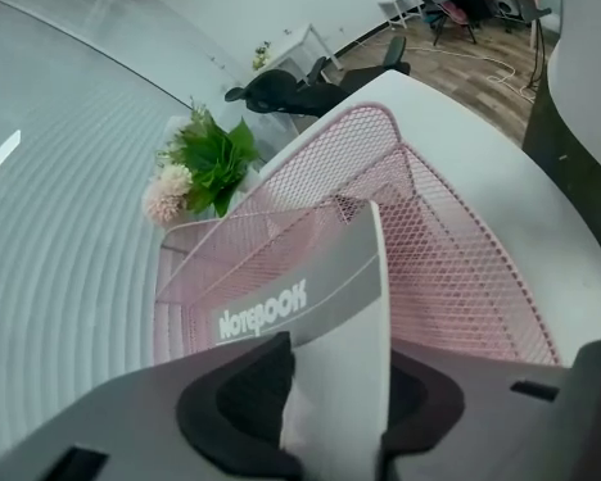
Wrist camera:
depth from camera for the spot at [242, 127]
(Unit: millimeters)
Its depth is about 306 mm.
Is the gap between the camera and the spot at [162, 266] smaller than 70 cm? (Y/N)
Y
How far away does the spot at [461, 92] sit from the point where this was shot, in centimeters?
It's 104.3 cm away.
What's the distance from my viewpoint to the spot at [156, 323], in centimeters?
Roughly 22.1 cm.
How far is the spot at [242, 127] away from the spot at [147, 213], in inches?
They're about 8.1 in apart.
